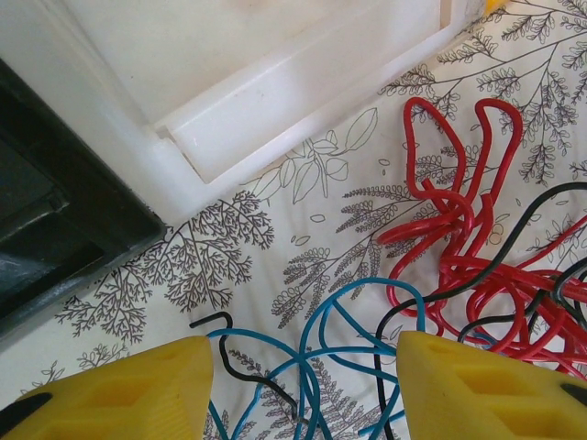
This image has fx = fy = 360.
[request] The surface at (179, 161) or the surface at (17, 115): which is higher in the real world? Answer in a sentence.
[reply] The surface at (17, 115) is higher.
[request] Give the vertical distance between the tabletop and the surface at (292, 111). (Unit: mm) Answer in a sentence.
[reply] It's 36 millimeters up.
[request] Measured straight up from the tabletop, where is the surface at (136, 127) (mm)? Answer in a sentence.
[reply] It's 52 millimeters up.
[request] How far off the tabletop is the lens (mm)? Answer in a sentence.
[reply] It's 134 millimeters up.
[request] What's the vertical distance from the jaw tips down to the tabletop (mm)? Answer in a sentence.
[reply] I'd estimate 39 millimeters.
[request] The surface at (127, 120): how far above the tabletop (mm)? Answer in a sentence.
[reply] It's 54 millimeters up.
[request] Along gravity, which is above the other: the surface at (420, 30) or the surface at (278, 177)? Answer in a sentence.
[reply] It's the surface at (420, 30).
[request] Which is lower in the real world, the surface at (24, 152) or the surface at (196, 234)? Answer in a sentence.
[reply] It's the surface at (196, 234).
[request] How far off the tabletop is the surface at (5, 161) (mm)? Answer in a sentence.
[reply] It's 57 millimeters up.
